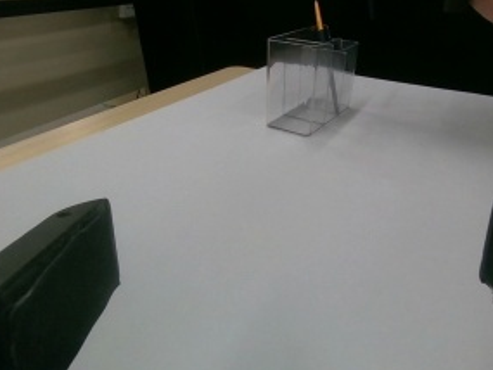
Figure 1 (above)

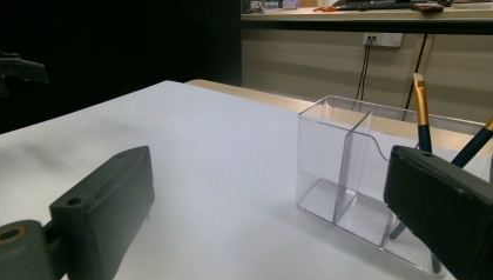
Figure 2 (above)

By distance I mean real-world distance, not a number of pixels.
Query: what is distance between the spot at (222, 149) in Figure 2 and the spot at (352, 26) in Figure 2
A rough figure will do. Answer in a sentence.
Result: The 3D distance between the spot at (222, 149) in Figure 2 and the spot at (352, 26) in Figure 2 comes to 92cm.
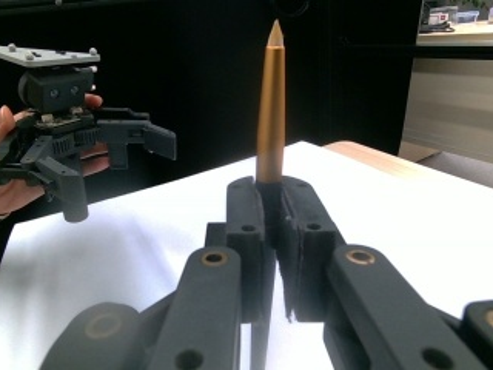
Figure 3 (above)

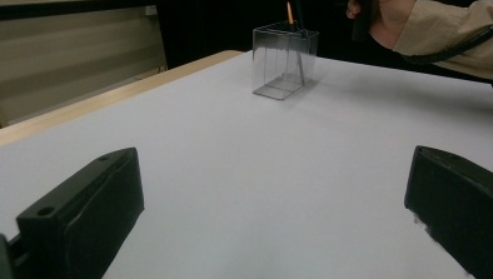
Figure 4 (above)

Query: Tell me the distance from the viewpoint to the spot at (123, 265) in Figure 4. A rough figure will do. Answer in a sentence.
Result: The z-distance from the camera to the spot at (123, 265) in Figure 4 is 19cm.
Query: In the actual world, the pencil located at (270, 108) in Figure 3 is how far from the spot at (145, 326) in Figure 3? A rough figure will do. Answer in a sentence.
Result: Measured point to point, the pencil located at (270, 108) in Figure 3 and the spot at (145, 326) in Figure 3 are 6cm apart.
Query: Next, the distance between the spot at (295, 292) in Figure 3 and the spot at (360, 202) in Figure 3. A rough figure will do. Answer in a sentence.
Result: Between the spot at (295, 292) in Figure 3 and the spot at (360, 202) in Figure 3, the distance is 36cm.
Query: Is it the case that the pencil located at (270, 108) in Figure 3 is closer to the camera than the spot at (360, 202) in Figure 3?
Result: Yep.
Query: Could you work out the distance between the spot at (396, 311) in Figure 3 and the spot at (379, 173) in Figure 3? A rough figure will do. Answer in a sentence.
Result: The 3D distance between the spot at (396, 311) in Figure 3 and the spot at (379, 173) in Figure 3 comes to 46cm.
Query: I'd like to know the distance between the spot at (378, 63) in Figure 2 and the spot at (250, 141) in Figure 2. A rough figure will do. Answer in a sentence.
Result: The distance of the spot at (378, 63) in Figure 2 from the spot at (250, 141) in Figure 2 is about 126cm.
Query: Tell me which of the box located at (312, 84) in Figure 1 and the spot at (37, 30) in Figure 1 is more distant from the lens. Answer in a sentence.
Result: Between the spot at (37, 30) in Figure 1 and the box located at (312, 84) in Figure 1, the one that lies farther from the camera is the spot at (37, 30) in Figure 1.
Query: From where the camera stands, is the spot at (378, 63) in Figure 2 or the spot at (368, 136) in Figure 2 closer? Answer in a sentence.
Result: Weighing the spot at (378, 63) in Figure 2 against the spot at (368, 136) in Figure 2 for camera distance, the nearer is the spot at (368, 136) in Figure 2.
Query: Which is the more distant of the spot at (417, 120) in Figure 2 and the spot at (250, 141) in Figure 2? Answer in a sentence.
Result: As for the spot at (417, 120) in Figure 2 and the spot at (250, 141) in Figure 2, the farther away is the spot at (250, 141) in Figure 2.
